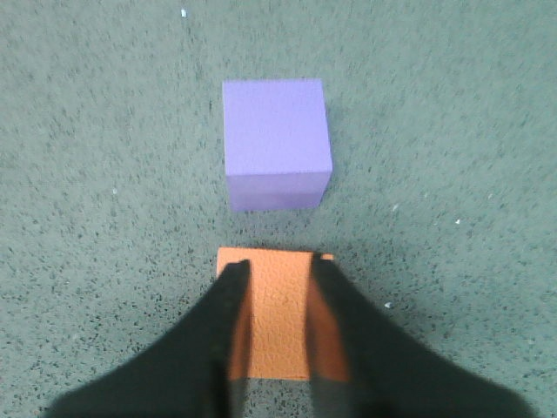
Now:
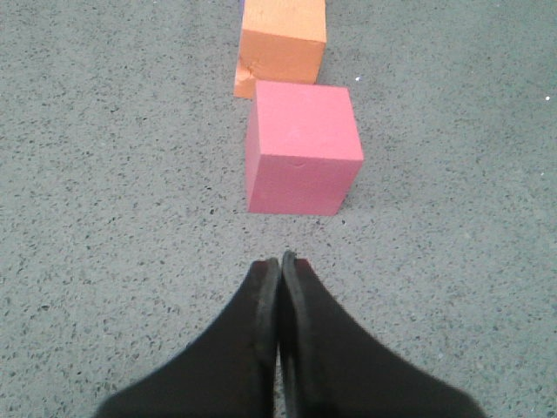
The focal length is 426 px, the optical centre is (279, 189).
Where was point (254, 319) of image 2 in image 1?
on the gripper
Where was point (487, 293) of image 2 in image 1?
out of view
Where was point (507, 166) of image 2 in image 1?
out of view
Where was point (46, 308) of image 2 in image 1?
out of view
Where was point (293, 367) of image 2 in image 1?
on the gripper
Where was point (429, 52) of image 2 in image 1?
[492, 233]
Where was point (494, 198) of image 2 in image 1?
out of view
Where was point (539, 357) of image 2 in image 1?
out of view
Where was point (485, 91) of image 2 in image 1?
out of view
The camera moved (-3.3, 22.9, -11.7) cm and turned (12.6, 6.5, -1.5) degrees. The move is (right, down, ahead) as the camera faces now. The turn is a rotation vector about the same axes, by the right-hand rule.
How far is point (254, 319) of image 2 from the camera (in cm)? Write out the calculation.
Match in image 1: it moves with the camera, so can't triangulate
Depth ≈ 8.4 cm
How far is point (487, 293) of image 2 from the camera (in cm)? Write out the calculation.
Match in image 1: out of view, so can't triangulate
Depth ≈ 27.1 cm
